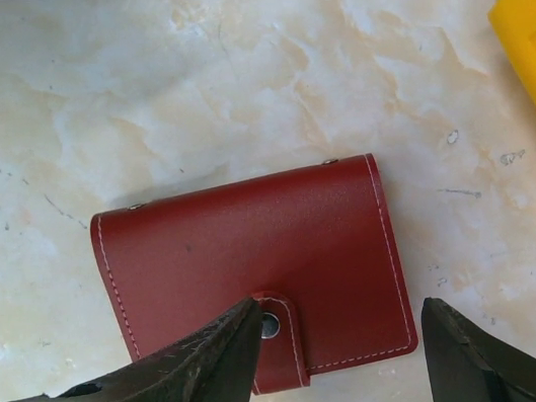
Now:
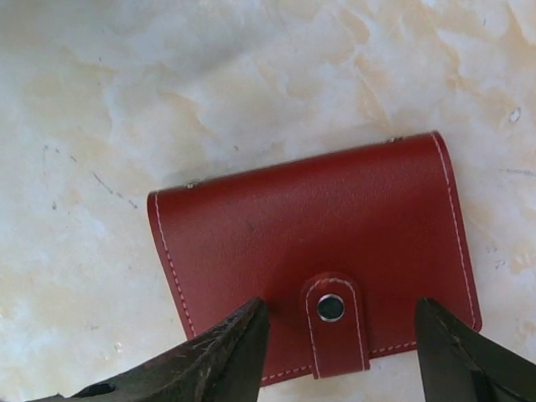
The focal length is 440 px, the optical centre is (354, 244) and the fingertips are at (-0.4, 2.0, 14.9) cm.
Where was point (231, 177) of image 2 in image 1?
[171, 200]
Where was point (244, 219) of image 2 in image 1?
[185, 239]
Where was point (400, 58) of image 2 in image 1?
[339, 83]
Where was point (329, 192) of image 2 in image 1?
[267, 214]
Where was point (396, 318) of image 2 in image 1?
[335, 335]
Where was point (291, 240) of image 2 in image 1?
[229, 260]
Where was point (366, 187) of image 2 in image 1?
[300, 209]
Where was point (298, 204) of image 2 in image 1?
[237, 224]
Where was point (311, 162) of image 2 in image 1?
[249, 184]
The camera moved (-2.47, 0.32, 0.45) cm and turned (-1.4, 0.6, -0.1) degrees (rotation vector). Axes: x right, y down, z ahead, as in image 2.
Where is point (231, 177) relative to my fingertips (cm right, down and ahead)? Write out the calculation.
Same point in image 1: (171, 200)
Lens distortion: small
Corrected for the turn = (171, 200) rotated by (1.4, -0.6, 0.1) degrees = (165, 189)
Disparity in x = 165 - 231 = -66 px
Pixels from centre = 165 - 354 = -189 px
Depth = (focal length * move right - pixels from centre * move ahead) / disparity = (440 * (-2.47) - (-189) * 0.45) / (-66) = (-1086.8 - (-85.05)) / (-66) = -1001.75 / (-66) = 15.2 cm
Right of the camera = (x - centre x) * depth / focal length = (231 - 354) * 15.2 / 440 = -4.2 cm
Down from the camera = (y - centre y) * depth / focal length = (177 - 244) * 15.2 / 440 = -2.3 cm
From the fingertips = (right, down, depth) - fingertips = (-4.2, -2.3, 15.2) - (-0.4, 2.0, 14.9) = (-3.8, -4.3, 0.3) cm
Between the fingers? no
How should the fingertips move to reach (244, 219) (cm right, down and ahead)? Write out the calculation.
Same point in image 1: (185, 239)
Lens distortion: small
Corrected for the turn = (185, 239) rotated by (1.4, -0.6, 0.1) degrees = (180, 228)
Disparity in x = 180 - 244 = -64 px
Pixels from centre = 180 - 354 = -174 px
Depth = (focal length * move right - pixels from centre * move ahead) / disparity = (440 * (-2.47) - (-174) * 0.45) / (-64) = (-1086.8 - (-78.3)) / (-64) = -1008.5 / (-64) = 15.8 cm
Right of the camera = (x - centre x) * depth / focal length = (244 - 354) * 15.8 / 440 = -4.0 cm
Down from the camera = (y - centre y) * depth / focal length = (219 - 244) * 15.8 / 440 = -0.9 cm
From the fingertips = (right, down, depth) - fingertips = (-4.0, -0.9, 15.8) - (-0.4, 2.0, 14.9) = (-3.6, -2.9, 0.9) cm
Between the fingers? no
